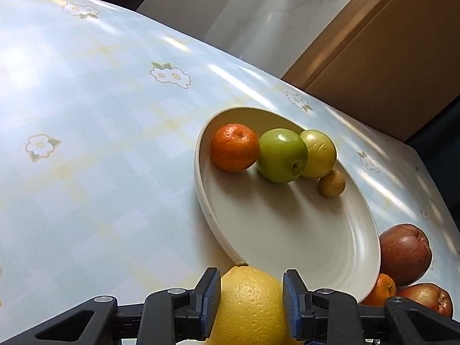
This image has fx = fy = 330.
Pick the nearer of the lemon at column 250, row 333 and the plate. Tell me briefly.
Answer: I'd say the lemon.
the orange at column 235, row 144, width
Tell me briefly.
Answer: Somewhere near 1.5 inches.
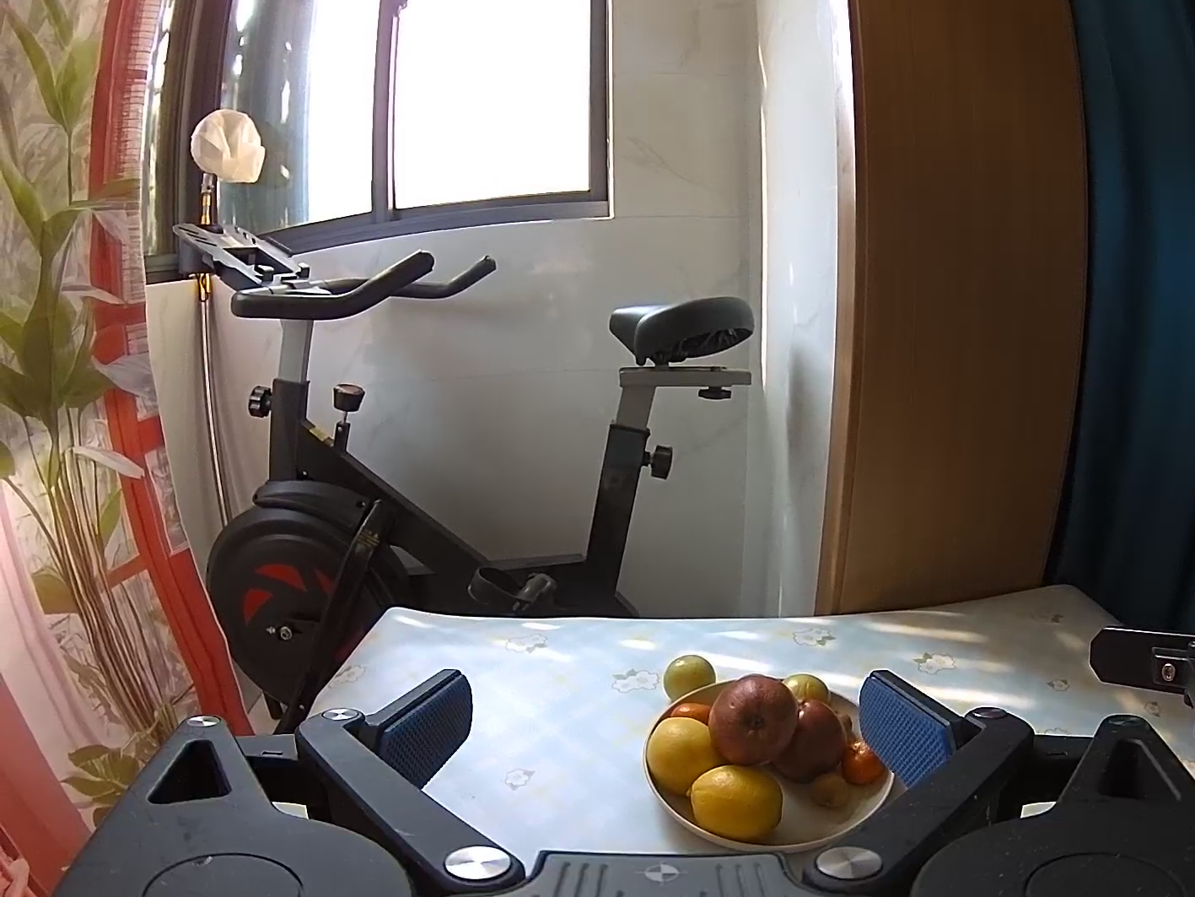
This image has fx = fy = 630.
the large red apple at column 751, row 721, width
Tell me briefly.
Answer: Somewhere near 2.4 inches.
